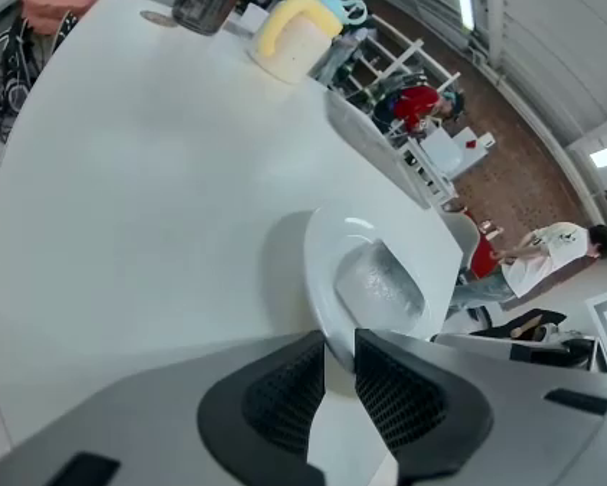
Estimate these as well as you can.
**Question:** What is the distance between the camera and the spot at pixel x=518, y=55 in cm?
**Answer:** around 130cm

**Question:** Estimate the camera's range to the spot at pixel x=482, y=77. Use cm.
**Answer:** around 198cm

**Question:** How far away from the viewer does the spot at pixel x=483, y=62 sit in cm?
**Answer:** around 180cm

**Question:** From the camera's point of view, is the spot at pixel x=503, y=110 or the spot at pixel x=369, y=52 farther away?
**Answer:** the spot at pixel x=369, y=52

**Question:** So how far away from us is the spot at pixel x=470, y=238 in this picture in cm?
**Answer:** around 114cm

